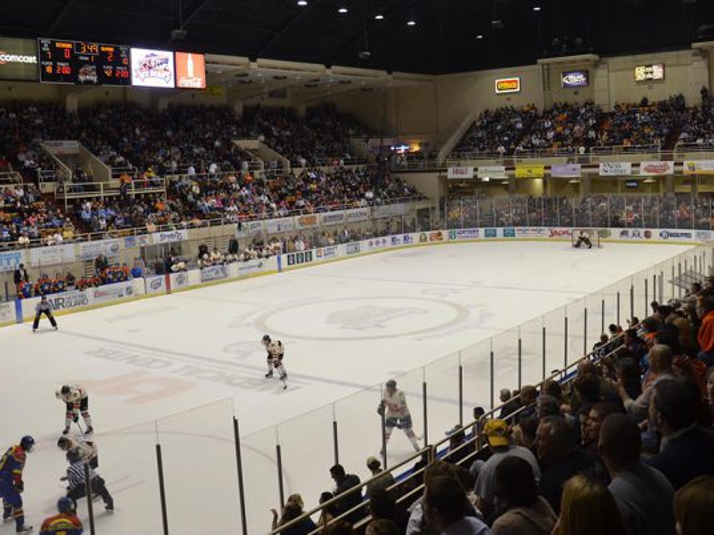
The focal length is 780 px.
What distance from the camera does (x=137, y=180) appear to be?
40.6 metres

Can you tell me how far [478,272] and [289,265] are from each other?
1003cm

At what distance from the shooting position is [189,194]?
42073 millimetres

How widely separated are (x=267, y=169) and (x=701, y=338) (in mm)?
43885

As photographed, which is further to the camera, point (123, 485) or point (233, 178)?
point (233, 178)

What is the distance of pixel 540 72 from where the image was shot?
56.5 metres

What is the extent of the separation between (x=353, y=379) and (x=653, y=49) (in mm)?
41870

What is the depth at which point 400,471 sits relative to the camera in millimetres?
11974

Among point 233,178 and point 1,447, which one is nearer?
point 1,447

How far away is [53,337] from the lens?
2583cm

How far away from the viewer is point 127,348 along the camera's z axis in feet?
77.2

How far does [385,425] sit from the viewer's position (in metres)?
11.4

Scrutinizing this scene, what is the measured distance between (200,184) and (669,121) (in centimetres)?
2973

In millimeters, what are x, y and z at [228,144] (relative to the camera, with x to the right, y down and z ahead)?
(-8127, -7820, 50201)

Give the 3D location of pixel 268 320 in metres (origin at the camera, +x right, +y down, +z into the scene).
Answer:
(-2.98, 1.78, 26.63)

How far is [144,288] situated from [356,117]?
117 feet

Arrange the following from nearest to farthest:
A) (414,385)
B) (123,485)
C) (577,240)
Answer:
(123,485), (414,385), (577,240)

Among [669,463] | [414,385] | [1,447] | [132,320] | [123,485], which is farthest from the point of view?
[132,320]

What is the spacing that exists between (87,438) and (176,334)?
1585cm

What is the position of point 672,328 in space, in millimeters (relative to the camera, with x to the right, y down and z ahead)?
(3203, 617, 7779)

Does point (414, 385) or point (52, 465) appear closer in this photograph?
point (52, 465)

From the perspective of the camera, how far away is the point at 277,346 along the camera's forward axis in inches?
721

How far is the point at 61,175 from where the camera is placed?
38125 millimetres
